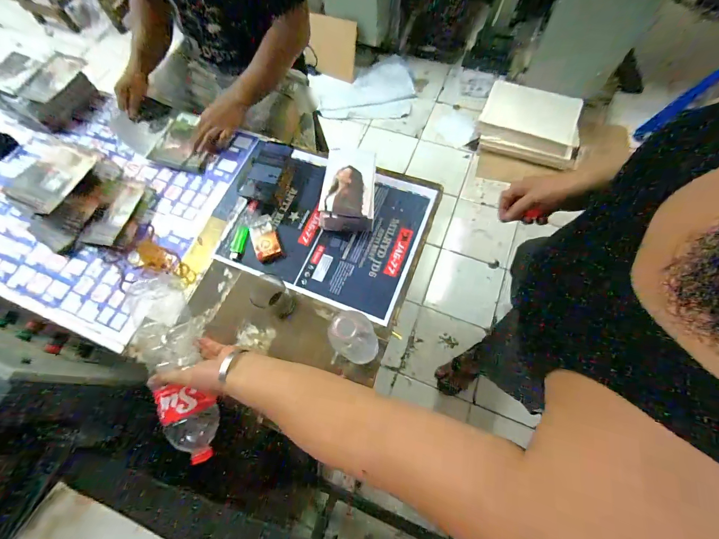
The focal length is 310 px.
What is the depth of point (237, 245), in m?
0.704
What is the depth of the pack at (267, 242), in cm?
68.5
